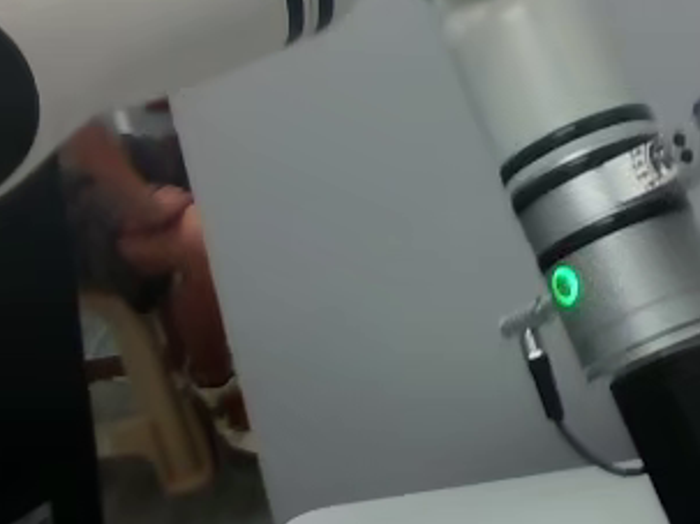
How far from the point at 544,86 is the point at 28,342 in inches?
18.66

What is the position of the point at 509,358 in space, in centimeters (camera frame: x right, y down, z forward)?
(10.2, 6.2, 88.5)

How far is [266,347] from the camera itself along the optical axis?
0.908 metres

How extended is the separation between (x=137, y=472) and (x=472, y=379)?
1.649 meters

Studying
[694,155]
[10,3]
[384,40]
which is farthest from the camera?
[384,40]

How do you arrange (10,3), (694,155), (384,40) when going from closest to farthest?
(10,3), (694,155), (384,40)

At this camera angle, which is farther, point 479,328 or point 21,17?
point 479,328

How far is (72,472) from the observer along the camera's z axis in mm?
934

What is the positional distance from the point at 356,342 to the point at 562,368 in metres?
0.133

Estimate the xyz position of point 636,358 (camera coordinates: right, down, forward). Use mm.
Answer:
(99, 33, 476)

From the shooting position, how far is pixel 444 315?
0.881 metres

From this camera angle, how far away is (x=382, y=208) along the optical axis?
86.2 cm

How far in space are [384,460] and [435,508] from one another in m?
0.136

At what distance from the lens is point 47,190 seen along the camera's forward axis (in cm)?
87.3

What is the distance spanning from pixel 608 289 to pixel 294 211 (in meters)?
0.407

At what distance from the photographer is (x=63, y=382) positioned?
0.913 m

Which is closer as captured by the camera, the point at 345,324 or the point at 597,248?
the point at 597,248

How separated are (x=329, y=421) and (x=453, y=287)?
12.8 cm

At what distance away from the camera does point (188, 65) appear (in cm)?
46.9

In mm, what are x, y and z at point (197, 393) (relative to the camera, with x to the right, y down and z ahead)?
(-257, 222, 2360)

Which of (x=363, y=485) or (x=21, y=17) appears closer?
(x=21, y=17)

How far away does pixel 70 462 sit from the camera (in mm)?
932

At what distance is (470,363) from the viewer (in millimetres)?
891
